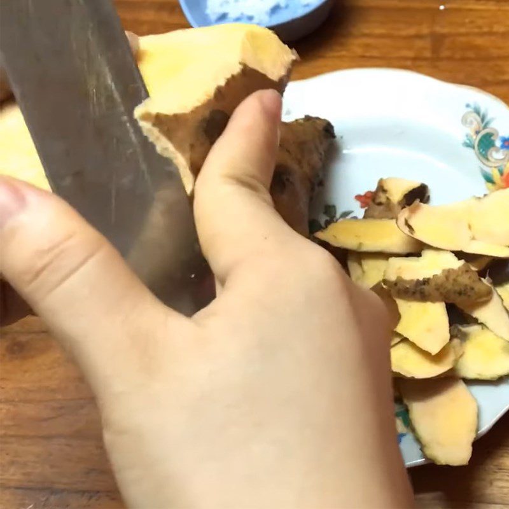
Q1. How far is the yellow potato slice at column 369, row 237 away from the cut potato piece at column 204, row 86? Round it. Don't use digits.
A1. four inches

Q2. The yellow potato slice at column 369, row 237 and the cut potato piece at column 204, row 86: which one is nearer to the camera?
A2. the cut potato piece

